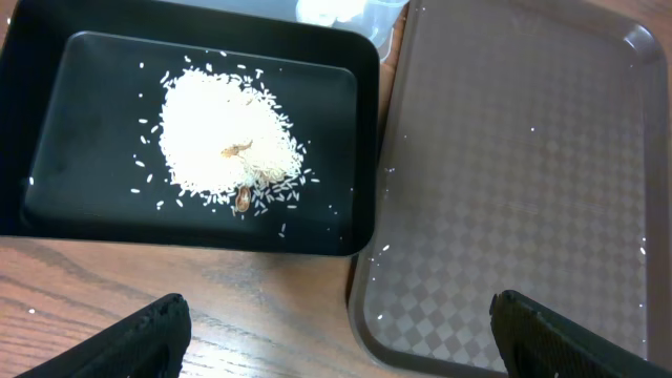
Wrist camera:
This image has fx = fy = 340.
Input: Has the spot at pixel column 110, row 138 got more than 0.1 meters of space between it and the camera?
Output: yep
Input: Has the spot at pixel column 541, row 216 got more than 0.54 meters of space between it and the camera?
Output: nope
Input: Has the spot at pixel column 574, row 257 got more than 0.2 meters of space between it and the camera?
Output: yep
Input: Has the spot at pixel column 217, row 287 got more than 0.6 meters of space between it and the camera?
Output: nope
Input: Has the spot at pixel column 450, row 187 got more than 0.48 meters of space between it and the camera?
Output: nope
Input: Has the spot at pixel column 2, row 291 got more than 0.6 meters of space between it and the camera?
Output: nope
